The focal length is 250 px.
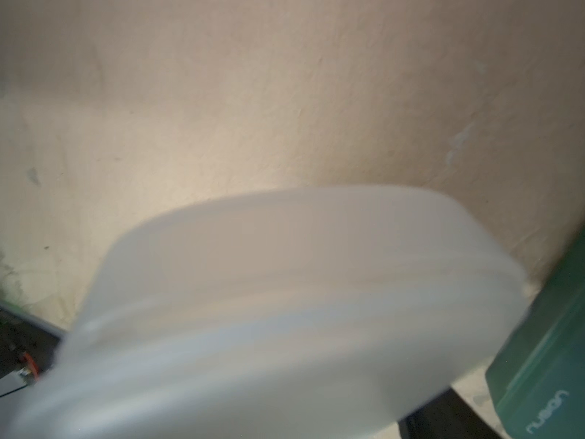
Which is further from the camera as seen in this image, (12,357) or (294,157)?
(12,357)

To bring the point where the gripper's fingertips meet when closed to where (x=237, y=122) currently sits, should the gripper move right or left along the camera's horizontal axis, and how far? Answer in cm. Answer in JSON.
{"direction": "left", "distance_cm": 3.4}

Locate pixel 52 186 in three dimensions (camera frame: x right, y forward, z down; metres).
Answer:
(-0.215, 0.225, -0.028)

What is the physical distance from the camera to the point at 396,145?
4.72 inches

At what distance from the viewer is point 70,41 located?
17.0 cm

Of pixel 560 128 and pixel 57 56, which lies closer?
pixel 560 128

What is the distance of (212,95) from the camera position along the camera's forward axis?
14.6 centimetres

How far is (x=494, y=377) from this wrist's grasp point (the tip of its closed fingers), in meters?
0.11

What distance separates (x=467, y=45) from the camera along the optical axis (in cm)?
10.0

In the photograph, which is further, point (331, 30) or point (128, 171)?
point (128, 171)

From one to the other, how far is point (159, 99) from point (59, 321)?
0.975 ft

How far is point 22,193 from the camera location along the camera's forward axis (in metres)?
0.24

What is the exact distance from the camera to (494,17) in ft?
0.31

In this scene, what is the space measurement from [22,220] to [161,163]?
21.0 cm

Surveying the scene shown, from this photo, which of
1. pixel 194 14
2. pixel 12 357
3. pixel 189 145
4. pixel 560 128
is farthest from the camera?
pixel 12 357

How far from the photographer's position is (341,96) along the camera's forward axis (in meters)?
0.12

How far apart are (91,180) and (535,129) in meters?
0.28

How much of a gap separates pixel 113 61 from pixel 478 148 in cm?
21.8

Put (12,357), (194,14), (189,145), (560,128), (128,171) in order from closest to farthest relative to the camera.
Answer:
1. (560,128)
2. (194,14)
3. (189,145)
4. (128,171)
5. (12,357)

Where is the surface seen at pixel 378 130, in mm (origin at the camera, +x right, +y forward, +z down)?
(42, 121, -41)

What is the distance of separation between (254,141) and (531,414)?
18.9cm

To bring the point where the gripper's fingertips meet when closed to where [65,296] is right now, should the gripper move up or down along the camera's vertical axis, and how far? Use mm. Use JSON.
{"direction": "down", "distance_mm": 28}

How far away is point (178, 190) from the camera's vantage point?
0.18 m

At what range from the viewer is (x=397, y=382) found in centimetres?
7.4

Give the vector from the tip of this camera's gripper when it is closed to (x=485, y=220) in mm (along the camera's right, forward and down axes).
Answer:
(90, 21, -49)

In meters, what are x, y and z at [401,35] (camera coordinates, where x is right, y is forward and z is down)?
(0.048, 0.107, -0.075)

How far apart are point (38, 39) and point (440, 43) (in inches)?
10.32
